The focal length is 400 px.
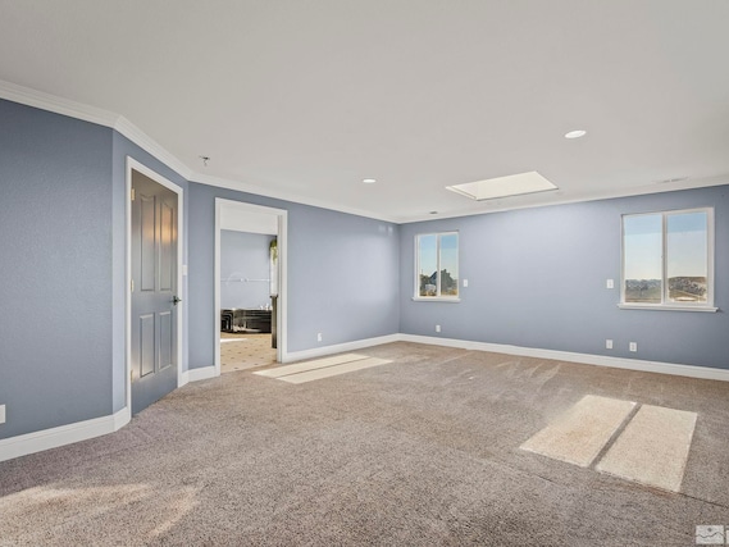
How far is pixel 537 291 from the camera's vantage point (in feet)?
20.5

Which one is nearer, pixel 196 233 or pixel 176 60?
pixel 176 60

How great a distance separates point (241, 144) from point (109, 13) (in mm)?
1818

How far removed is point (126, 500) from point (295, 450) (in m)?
1.02

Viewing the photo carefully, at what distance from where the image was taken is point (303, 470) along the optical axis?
2.48m

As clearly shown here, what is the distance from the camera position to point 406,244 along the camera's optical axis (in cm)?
795

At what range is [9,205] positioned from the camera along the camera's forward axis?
8.73ft

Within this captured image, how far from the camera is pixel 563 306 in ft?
19.7

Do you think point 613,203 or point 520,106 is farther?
point 613,203

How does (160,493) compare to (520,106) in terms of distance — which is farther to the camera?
(520,106)

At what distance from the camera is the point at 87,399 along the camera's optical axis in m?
3.00

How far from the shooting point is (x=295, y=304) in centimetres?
589

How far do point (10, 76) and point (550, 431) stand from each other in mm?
4521

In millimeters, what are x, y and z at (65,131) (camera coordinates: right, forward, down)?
(-2190, 2912, -1044)

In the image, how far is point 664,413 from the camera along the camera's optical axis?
363 centimetres

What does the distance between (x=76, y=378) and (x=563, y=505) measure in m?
3.33

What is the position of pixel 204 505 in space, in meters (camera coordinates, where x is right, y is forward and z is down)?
(-0.84, 2.09, 1.22)

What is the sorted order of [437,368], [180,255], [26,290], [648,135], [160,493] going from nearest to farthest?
[160,493] → [26,290] → [648,135] → [180,255] → [437,368]

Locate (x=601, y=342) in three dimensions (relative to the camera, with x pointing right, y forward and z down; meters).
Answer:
(3.37, 5.65, 0.98)

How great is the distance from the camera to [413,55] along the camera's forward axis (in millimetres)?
2258

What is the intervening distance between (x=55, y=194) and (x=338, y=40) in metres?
2.31

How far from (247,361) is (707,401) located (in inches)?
216

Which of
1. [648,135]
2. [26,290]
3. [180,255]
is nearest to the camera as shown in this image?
[26,290]
